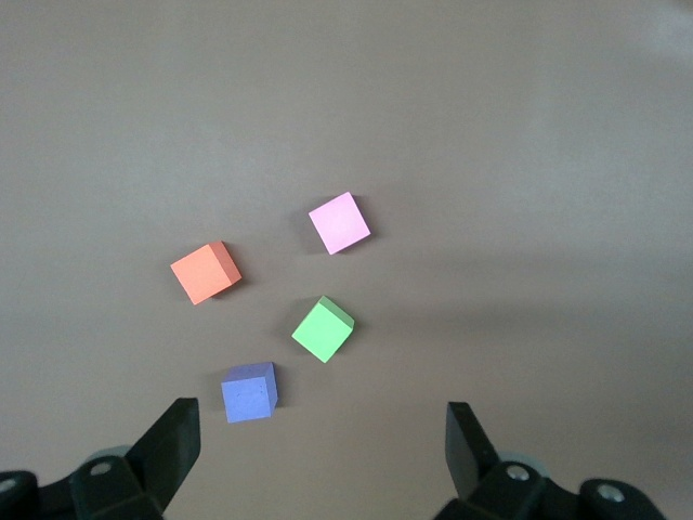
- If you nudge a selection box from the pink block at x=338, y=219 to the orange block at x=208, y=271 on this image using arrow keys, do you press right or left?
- left
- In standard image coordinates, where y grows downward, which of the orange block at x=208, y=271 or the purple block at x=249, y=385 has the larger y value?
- the purple block
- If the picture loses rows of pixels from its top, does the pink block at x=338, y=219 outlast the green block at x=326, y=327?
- no
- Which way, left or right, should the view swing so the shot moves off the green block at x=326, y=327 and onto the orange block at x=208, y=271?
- left
